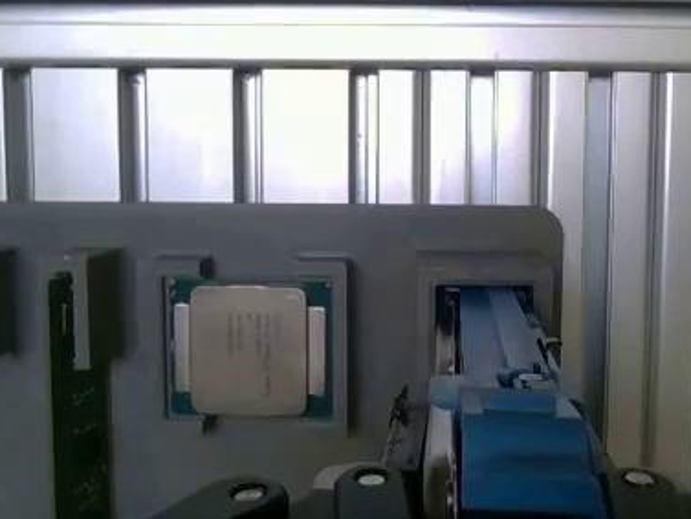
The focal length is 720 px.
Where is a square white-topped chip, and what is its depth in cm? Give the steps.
Pixel: (250, 331)
Opposite edges: (248, 287), (248, 415)
Span in the image = 415 - 287 = 128 px
Actual span ~ 4.2 cm
Depth = focal length * actual span / span in the image = 720 * 4.2 / 128 = 23.6 cm
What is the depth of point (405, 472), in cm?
10.9
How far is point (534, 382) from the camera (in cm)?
13.4
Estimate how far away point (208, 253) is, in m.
0.236
